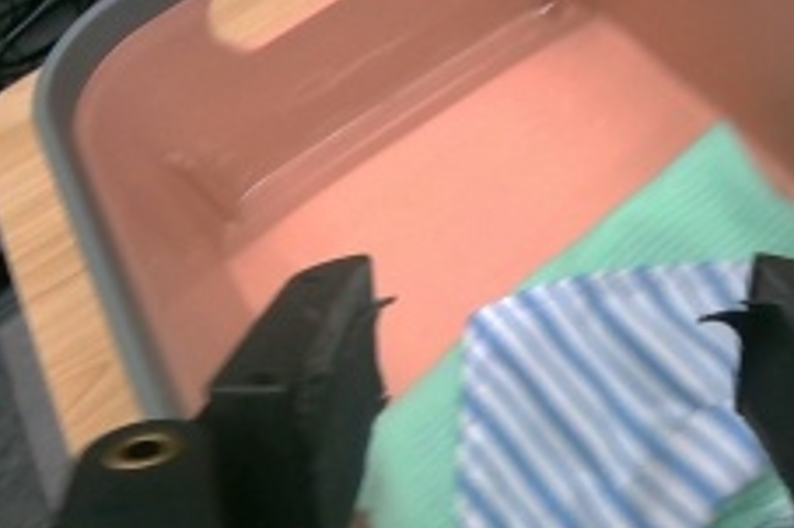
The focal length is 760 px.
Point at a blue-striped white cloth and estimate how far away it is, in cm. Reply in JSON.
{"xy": [613, 449], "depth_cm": 19.9}
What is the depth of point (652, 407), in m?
0.201
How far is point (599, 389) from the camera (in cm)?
20.6
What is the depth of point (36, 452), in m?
1.011
